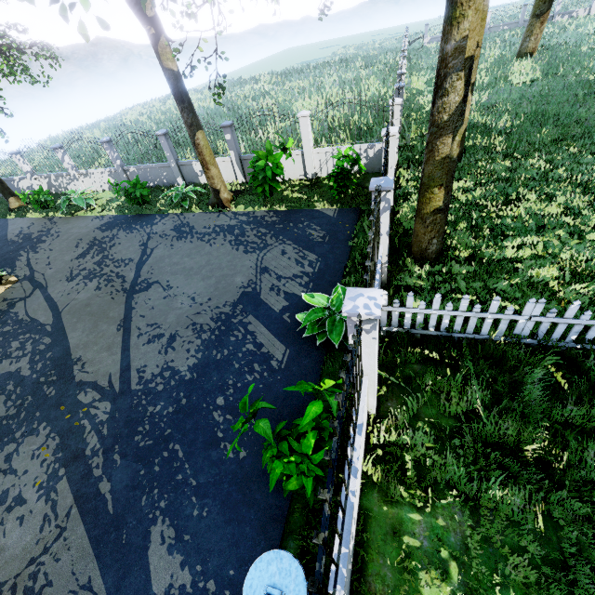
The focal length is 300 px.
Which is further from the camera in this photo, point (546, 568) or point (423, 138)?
point (423, 138)

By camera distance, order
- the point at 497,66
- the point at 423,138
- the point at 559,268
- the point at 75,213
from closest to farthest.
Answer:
the point at 559,268 → the point at 423,138 → the point at 75,213 → the point at 497,66

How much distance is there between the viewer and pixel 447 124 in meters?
5.44

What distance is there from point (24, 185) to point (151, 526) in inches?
862

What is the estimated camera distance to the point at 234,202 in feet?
41.5

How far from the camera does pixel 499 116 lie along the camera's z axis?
13258mm

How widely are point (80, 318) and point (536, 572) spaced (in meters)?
10.5

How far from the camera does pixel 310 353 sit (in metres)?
6.20

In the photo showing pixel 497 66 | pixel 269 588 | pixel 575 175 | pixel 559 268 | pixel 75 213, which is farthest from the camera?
pixel 497 66

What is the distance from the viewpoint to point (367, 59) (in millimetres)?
31672

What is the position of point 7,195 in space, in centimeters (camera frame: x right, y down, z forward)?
(-1589, -559, 1633)

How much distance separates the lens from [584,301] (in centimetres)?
586

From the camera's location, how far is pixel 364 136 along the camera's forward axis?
13242mm

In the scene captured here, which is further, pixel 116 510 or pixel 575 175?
pixel 575 175

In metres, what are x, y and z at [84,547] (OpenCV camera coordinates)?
(-3.12, 3.65, 4.35)

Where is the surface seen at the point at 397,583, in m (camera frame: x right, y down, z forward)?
(1.20, 3.44, 3.58)

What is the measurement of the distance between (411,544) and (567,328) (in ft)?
15.6

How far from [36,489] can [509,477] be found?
751 cm

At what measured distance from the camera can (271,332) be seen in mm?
6824

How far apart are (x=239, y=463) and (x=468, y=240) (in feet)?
23.2

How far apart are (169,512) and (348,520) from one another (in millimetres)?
2989

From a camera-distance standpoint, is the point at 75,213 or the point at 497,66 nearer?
the point at 75,213

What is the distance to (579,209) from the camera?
7.73m
